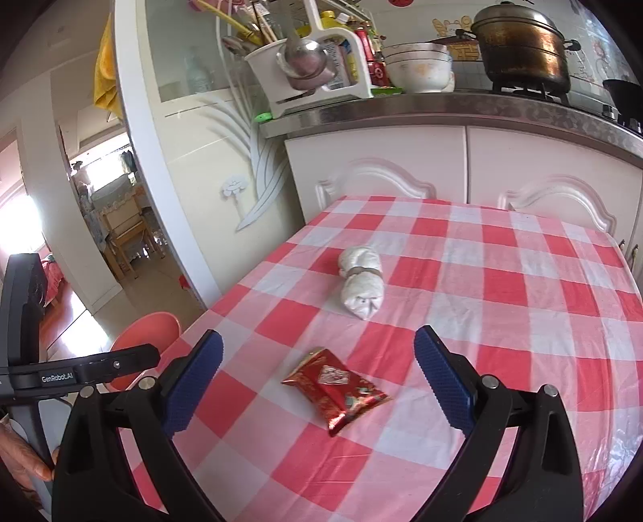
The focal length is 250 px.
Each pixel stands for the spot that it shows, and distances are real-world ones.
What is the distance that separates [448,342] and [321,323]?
0.417ft

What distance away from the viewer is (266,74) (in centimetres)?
37.7

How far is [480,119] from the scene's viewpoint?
281 millimetres

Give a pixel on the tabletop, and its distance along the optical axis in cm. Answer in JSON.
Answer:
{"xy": [502, 289], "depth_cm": 21.3}

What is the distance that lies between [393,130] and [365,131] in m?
0.06

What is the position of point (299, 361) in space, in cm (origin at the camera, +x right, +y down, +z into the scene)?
(-1.7, 9.2, 21.4)

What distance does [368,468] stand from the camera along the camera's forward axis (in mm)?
121

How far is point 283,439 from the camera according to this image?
152 millimetres

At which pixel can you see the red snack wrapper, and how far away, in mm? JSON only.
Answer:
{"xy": [336, 390], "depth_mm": 166}

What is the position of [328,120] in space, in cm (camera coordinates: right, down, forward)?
(2.0, -27.6, 42.5)

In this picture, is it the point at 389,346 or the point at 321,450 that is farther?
the point at 389,346

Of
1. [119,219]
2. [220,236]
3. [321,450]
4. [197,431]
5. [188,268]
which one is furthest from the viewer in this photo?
[119,219]

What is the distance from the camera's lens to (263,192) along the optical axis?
0.62 metres

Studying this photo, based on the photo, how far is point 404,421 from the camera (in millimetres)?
144

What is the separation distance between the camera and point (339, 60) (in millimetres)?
354

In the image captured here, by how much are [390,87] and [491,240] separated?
1.009 ft

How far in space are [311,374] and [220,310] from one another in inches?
6.73

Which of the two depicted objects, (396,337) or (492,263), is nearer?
(396,337)

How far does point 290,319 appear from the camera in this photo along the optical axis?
0.26 metres
